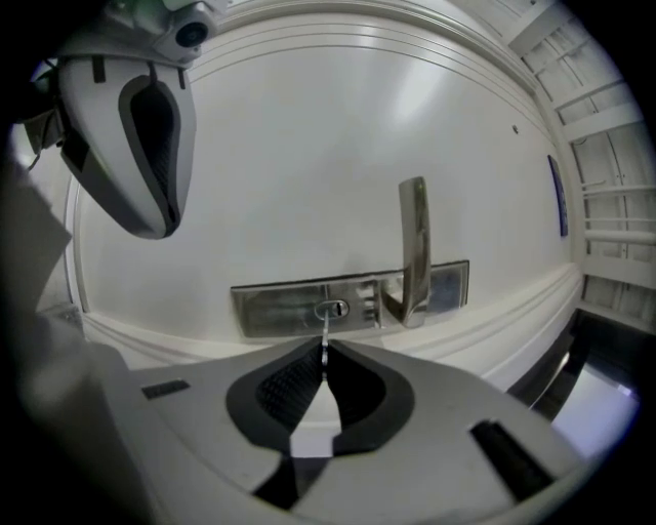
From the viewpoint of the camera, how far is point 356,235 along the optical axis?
174 mm

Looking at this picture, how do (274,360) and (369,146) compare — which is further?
(369,146)

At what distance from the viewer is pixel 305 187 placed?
16.7cm

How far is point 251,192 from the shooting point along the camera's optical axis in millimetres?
166

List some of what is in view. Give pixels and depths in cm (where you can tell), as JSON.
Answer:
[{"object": "handle", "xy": [413, 246], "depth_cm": 11.1}, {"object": "keyhole", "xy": [332, 309], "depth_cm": 16.9}, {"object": "thin silver key", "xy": [325, 334]}]

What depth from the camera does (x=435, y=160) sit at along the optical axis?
164 mm

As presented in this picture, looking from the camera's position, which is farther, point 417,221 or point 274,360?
point 417,221

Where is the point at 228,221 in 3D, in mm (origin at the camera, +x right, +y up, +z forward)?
(-123, 47, 168)

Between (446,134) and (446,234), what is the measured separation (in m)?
0.156

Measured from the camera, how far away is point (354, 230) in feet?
0.568

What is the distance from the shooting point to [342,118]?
0.157 m

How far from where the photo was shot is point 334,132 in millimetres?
160

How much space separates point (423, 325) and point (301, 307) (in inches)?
6.28

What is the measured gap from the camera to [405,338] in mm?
167

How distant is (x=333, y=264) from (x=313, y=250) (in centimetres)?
2.8

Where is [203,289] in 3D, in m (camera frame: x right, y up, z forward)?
(-0.169, -0.040, 0.175)

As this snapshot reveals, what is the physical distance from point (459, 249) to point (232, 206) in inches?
12.01

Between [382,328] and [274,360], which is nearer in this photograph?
[274,360]
